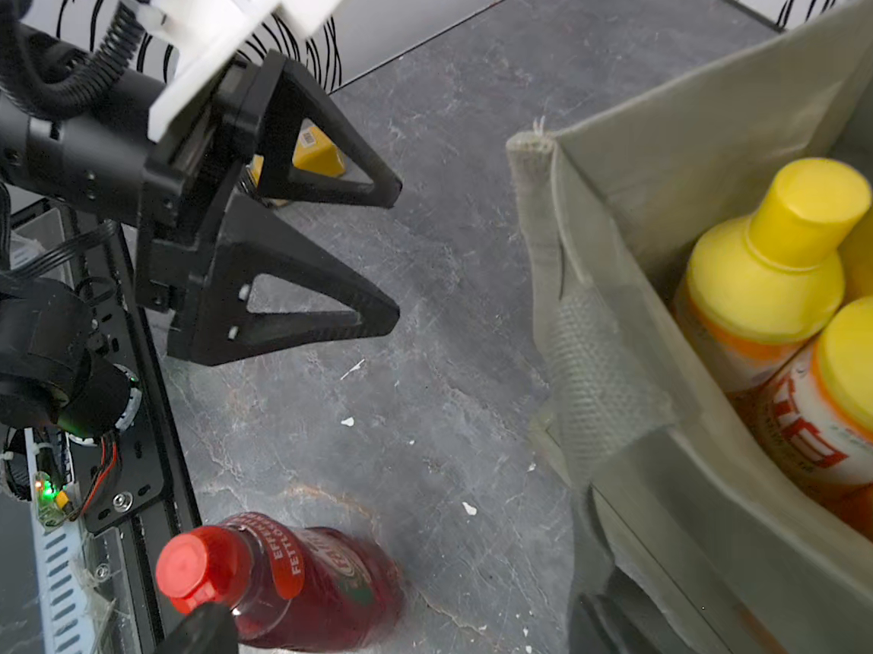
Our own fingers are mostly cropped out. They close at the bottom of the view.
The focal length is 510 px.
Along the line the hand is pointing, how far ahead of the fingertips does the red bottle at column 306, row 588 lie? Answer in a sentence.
In the pointing direction, the distance still to close between the jaws and the red bottle at column 306, row 588 is 0.090 metres.
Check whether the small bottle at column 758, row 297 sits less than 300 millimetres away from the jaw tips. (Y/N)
Y
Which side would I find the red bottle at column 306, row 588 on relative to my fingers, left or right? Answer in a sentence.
To reach the red bottle at column 306, row 588, the hand has to go left.
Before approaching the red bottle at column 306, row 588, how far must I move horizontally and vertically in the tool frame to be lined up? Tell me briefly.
You'd move 0.043 metres left and 0.106 metres down.
